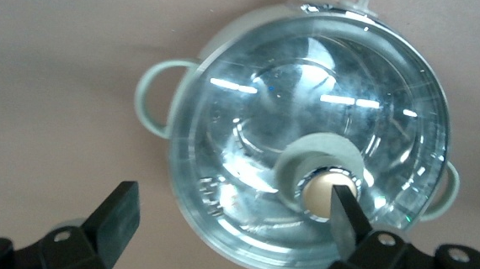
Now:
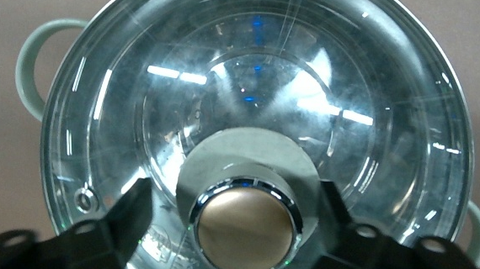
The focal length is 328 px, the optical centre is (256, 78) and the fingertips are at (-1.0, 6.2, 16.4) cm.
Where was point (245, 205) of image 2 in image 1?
[331, 182]
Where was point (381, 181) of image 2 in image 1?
[384, 147]
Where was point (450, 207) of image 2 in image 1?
[436, 163]
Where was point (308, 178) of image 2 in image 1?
[356, 159]
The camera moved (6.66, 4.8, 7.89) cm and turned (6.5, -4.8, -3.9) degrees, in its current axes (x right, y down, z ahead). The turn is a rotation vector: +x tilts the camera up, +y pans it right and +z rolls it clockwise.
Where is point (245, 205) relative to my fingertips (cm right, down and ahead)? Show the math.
Same point in image 1: (331, 182)
Lens distortion: small
Without the rotation = (331, 182) rotated by (-6.5, 4.8, 3.9) degrees = (356, 234)
Disparity in x = 356 - 245 = 111 px
Pixels from centre = 356 - 256 = 100 px
Depth = (focal length · move right - pixels from centre · move ahead) / disparity = (328 · 6.66 - 100 · 7.89) / 111 = (2184.48 - 789) / 111 = 1395.48 / 111 = 12.6 cm
Right of the camera = (x - centre x) · depth / focal length = (245 - 256) · 12.6 / 328 = -0.4 cm
Down from the camera = (y - centre y) · depth / focal length = (205 - 78) · 12.6 / 328 = 4.9 cm
Offset = (right, down, depth) - fingertips = (-0.4, 4.9, 12.6) - (-1.0, 6.2, 16.4) = (0.6, -1.3, -3.8) cm
Between the fingers? maybe
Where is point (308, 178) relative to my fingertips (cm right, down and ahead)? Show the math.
Same point in image 1: (356, 159)
Lens distortion: small
Without the rotation = (356, 159) rotated by (-6.5, 4.8, 3.9) degrees = (384, 211)
Disparity in x = 384 - 308 = 76 px
Pixels from centre = 384 - 256 = 128 px
Depth = (focal length · move right - pixels from centre · move ahead) / disparity = (328 · 6.66 - 128 · 7.89) / 76 = (2184.48 - 1009.92) / 76 = 1174.56 / 76 = 15.5 cm
Right of the camera = (x - centre x) · depth / focal length = (308 - 256) · 15.5 / 328 = 2.5 cm
Down from the camera = (y - centre y) · depth / focal length = (178 - 78) · 15.5 / 328 = 4.7 cm
Offset = (right, down, depth) - fingertips = (2.5, 4.7, 15.5) - (-1.0, 6.2, 16.4) = (3.5, -1.5, -0.9) cm
Between the fingers? maybe
